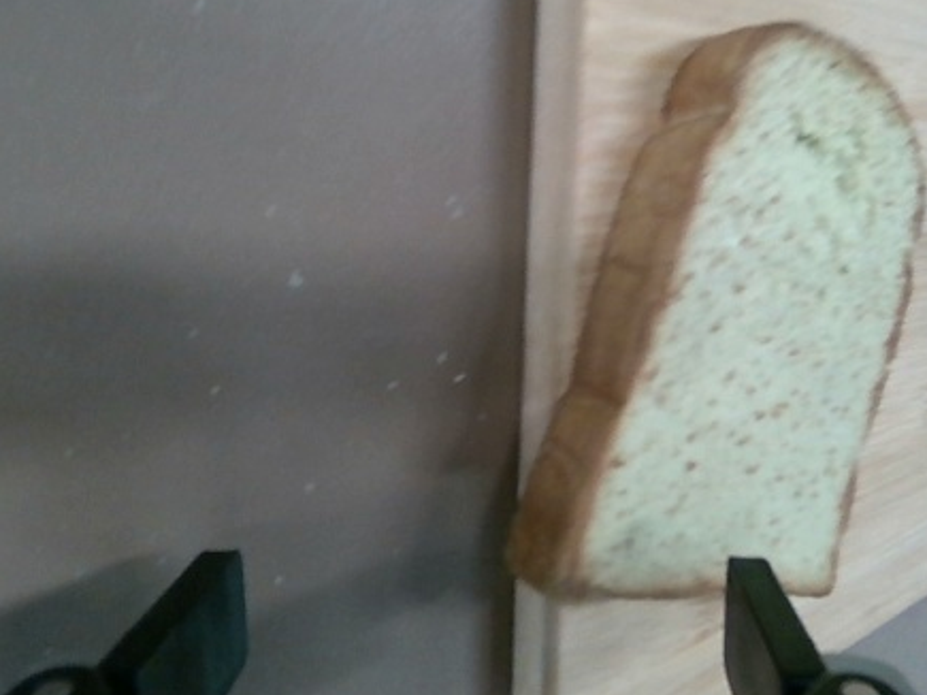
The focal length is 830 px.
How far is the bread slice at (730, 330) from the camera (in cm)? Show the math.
Physical size ~ 14.0 cm
Endpoints: (662, 595), (810, 28)
Size in the image = sqrt((810 - 662)**2 + (595 - 28)**2) = 586 px
Distance = focal length * physical size / size in the image = 830 * 14.0 / 586 = 19.8 cm
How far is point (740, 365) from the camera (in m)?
0.200
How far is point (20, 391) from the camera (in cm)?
13.3
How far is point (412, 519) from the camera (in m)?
0.185
